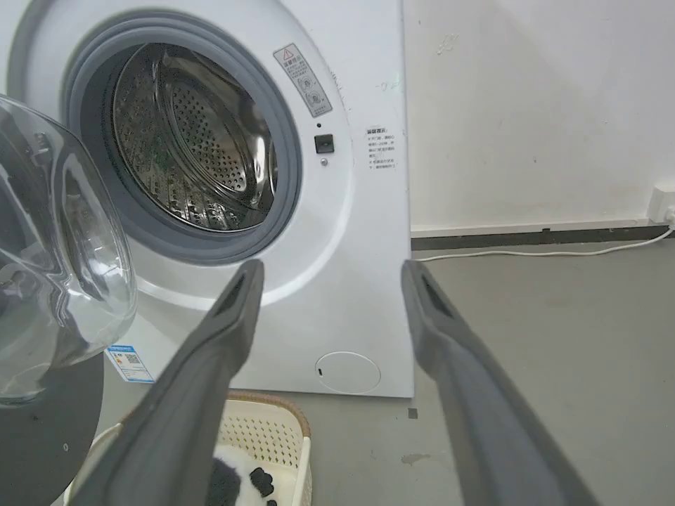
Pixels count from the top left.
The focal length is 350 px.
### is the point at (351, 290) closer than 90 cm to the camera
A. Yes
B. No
A

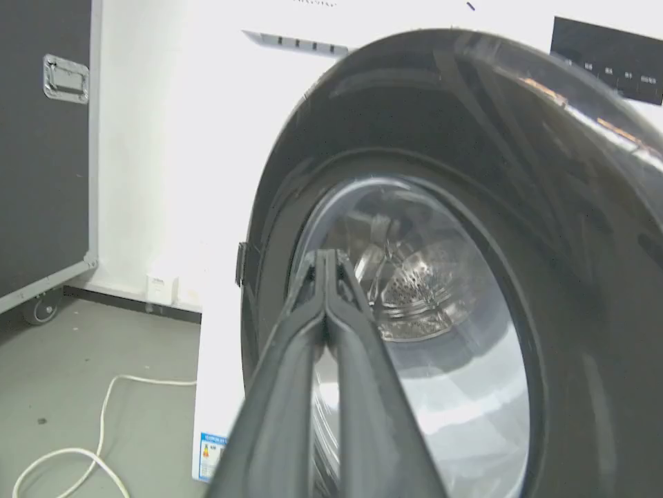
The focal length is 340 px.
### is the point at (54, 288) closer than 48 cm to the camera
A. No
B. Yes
A

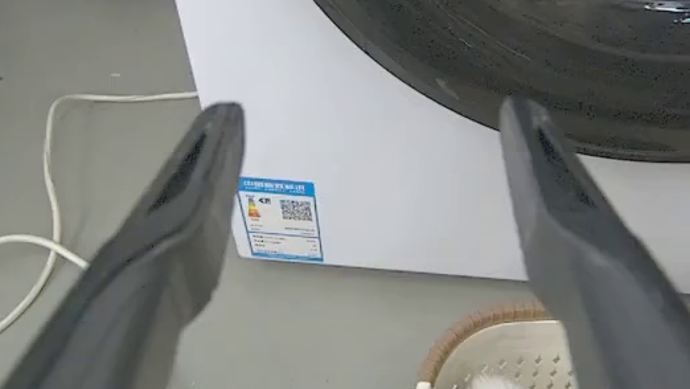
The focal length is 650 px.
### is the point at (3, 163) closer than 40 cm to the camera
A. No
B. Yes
A

